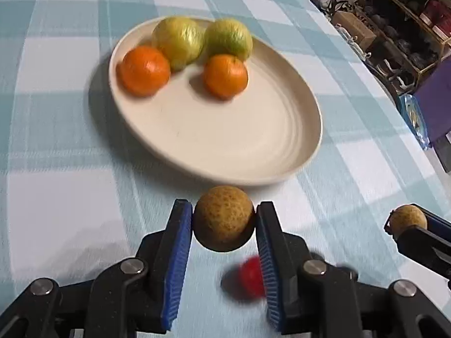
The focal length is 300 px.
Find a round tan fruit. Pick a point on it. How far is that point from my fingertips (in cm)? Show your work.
Where the fingertips would meet: pixel (224, 209), depth ≈ 13.1 cm
Round tan fruit: pixel (223, 224), depth ≈ 11.2 cm
Forward = object depth - fingertip depth = 11.2 - 13.1 = -1.9 cm
Right of the fingertips ≈ 0.0 cm
Down from the fingertips ≈ 0.1 cm
Straight-line distance = sqrt(forward^2 + right^2 + down^2) = sqrt((-1.9)^2 + 0.0^2 + 0.1^2) = 1.9 cm
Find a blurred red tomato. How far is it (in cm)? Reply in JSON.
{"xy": [249, 277], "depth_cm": 16.5}
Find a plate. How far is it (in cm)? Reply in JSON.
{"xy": [271, 161], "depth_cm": 24.6}
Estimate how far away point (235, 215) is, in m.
0.11
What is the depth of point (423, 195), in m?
0.32
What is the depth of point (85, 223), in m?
0.16
